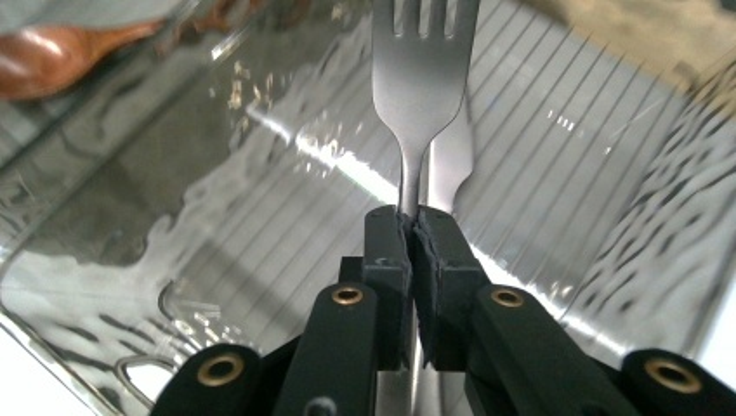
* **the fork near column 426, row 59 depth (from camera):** 94 mm.
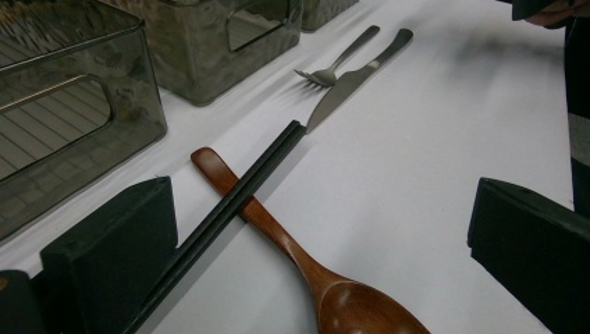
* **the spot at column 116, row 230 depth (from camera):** 61 mm.
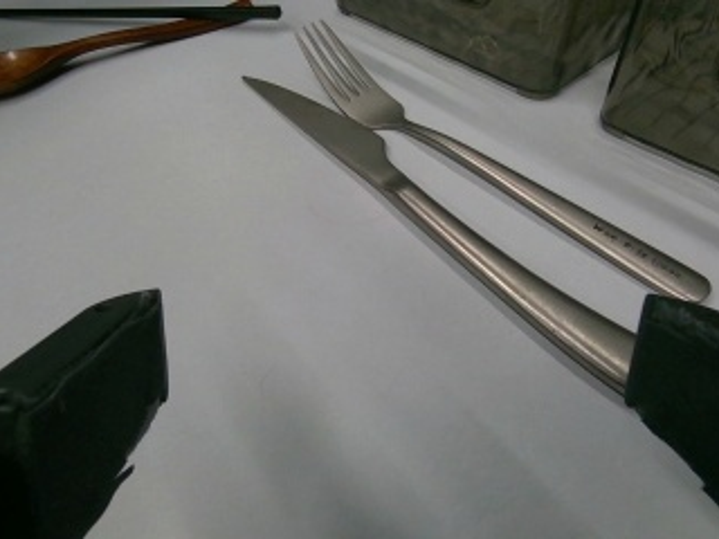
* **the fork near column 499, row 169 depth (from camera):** 187 mm.
